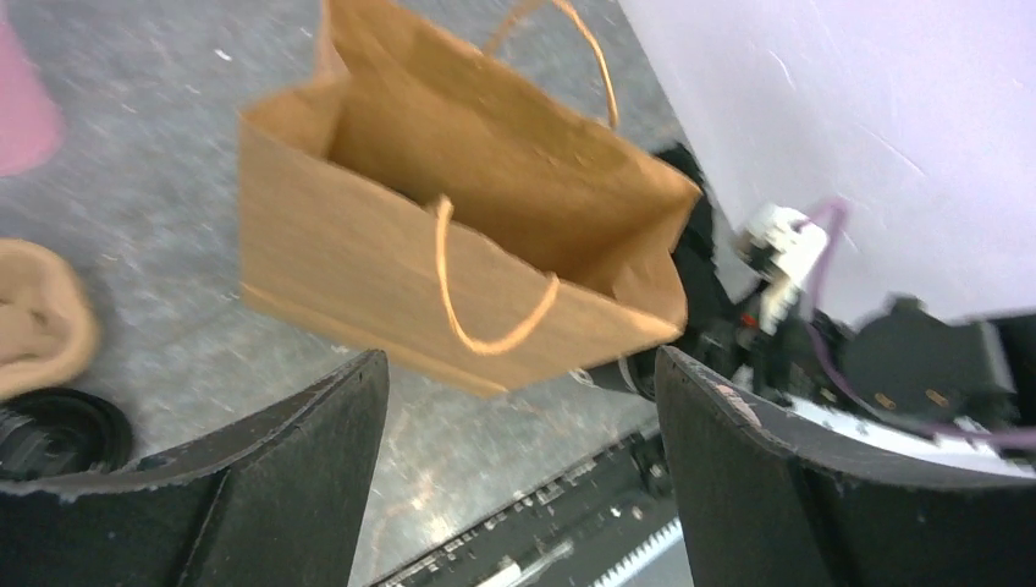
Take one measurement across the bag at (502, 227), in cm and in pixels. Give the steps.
Physical span ≈ 25.8 cm
Opposite edges: (242, 123), (684, 300)
Span in the image = √((684 - 242)² + (300 - 123)²) = 476 px
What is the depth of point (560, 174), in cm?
37.8
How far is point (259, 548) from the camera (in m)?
0.077
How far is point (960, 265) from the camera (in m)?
0.651
